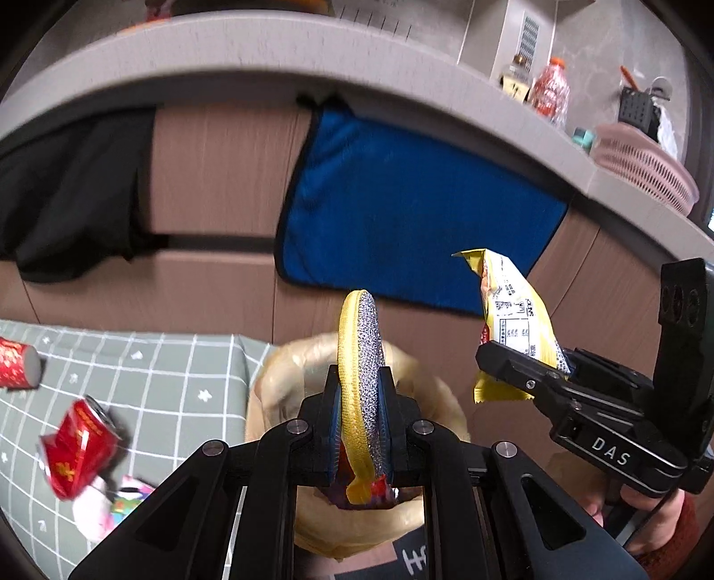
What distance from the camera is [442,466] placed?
60 mm

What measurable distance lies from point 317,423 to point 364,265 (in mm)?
225

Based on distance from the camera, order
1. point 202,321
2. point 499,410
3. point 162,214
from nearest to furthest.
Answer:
point 162,214
point 202,321
point 499,410

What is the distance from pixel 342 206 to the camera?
244mm

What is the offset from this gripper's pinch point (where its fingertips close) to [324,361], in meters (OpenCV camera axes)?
(-0.038, 0.033, 0.173)

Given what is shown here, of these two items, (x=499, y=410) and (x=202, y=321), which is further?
(x=499, y=410)

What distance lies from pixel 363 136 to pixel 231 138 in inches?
4.56

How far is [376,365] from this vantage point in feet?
0.387

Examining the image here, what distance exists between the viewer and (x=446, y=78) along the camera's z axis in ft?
0.554

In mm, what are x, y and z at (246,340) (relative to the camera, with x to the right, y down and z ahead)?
(-139, 49, 321)

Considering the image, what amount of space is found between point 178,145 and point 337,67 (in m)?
0.150

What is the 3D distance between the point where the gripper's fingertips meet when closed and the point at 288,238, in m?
0.161

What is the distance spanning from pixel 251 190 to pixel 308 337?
0.640ft

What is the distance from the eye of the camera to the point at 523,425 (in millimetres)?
400

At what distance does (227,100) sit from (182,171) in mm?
75

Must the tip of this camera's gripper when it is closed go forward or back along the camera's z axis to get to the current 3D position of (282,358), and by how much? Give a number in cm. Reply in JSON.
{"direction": "forward", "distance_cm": 14.6}

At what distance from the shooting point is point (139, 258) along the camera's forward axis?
224 millimetres

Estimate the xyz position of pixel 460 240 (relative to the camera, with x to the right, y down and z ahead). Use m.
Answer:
(0.120, -0.071, 0.300)

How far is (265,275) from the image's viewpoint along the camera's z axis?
281mm

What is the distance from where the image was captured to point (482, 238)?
0.306 m

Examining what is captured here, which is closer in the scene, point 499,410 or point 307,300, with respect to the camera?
point 307,300

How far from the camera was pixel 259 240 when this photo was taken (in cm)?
25.9

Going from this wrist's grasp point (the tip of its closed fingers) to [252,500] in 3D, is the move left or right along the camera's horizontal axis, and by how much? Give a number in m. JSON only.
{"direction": "left", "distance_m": 0.024}

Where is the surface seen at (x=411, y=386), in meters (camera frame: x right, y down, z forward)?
(0.063, 0.101, 0.310)

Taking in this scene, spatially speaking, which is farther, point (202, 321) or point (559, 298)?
point (559, 298)

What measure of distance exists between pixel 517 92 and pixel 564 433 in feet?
2.311

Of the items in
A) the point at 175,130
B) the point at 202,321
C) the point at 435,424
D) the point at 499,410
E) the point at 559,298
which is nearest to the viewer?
the point at 435,424
